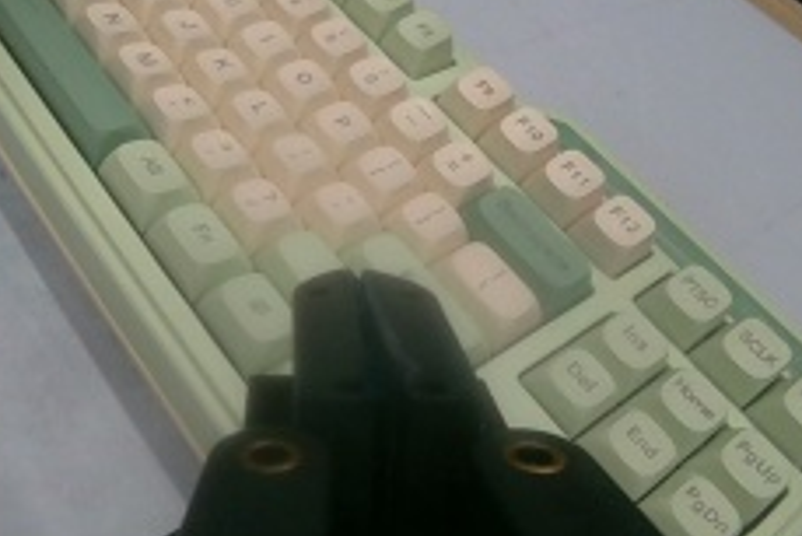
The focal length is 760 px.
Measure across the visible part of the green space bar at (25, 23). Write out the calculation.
Physical size ≈ 1.7 cm
Endpoints: (4, 39), (52, 5)
Size in pixels = √((52 − 4)² + (39 − 5)²) = 59 px
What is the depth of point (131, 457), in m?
0.173
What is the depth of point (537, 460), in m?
0.075
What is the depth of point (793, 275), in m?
0.274
